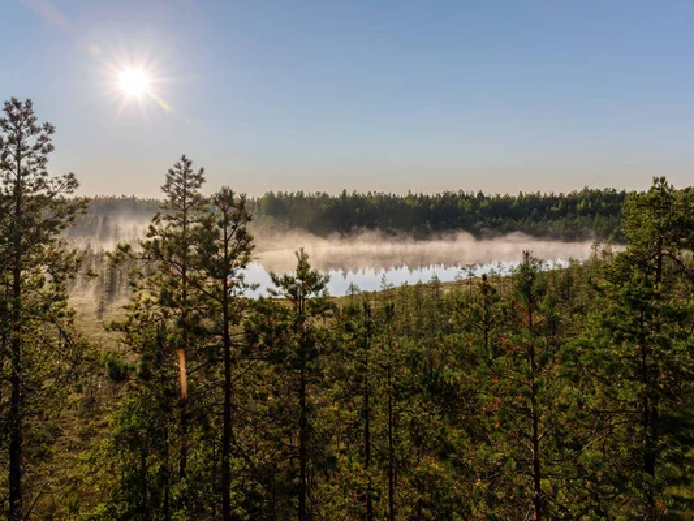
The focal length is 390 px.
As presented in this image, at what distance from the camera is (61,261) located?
52.4 ft

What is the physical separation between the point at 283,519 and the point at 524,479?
18963 mm

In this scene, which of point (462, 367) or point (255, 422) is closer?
point (255, 422)

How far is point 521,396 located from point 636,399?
5.38 m

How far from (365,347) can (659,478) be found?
13903mm

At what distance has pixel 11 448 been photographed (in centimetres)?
1493

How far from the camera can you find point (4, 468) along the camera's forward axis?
65.4 feet

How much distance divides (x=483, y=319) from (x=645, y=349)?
14.5m

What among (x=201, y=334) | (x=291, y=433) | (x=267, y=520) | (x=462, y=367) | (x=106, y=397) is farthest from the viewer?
(x=106, y=397)

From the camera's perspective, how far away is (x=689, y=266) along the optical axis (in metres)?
24.7

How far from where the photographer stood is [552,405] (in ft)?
50.5

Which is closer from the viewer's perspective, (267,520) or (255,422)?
(255,422)

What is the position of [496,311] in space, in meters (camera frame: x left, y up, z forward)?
(-10.99, -3.81, 29.51)

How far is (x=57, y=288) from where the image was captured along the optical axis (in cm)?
1578

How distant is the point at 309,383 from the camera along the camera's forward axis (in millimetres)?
17629

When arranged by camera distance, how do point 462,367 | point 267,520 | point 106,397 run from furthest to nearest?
1. point 106,397
2. point 462,367
3. point 267,520

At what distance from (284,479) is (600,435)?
13.4 meters

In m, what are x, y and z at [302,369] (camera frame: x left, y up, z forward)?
(1.89, -4.60, 16.58)

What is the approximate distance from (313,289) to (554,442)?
38.4 feet

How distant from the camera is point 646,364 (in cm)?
1668

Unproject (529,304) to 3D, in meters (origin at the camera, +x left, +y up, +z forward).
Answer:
(-7.10, -1.72, 15.70)

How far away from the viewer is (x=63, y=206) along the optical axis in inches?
631

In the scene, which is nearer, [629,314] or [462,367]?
[629,314]
